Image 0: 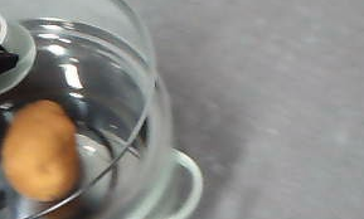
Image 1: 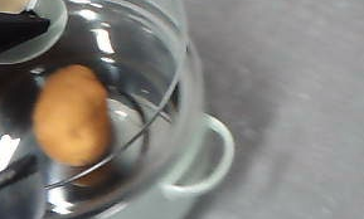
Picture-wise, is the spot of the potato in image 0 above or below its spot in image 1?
below

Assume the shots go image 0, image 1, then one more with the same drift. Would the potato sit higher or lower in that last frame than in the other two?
higher

